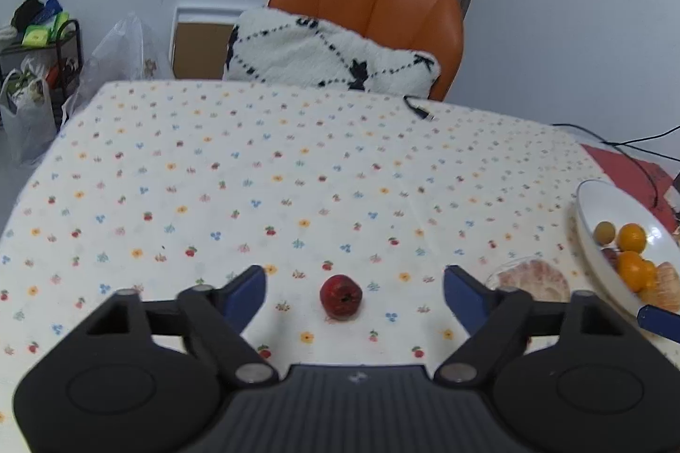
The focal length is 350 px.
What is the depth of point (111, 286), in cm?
16.6
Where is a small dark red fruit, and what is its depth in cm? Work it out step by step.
Pixel: (340, 295)
Opposite edges: (325, 281), (355, 312)
Size in the image = √((355 - 325)² + (312 - 281)²) = 43 px
Real size ≈ 2.5 cm
Depth = focal length · real size / size in the image = 350 · 2.5 / 43 = 20.3 cm
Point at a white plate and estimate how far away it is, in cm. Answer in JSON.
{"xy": [600, 202], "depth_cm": 34.3}
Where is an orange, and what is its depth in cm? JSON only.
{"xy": [632, 238], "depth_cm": 29.5}
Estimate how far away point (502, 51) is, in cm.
135.2
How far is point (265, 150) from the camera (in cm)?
29.9
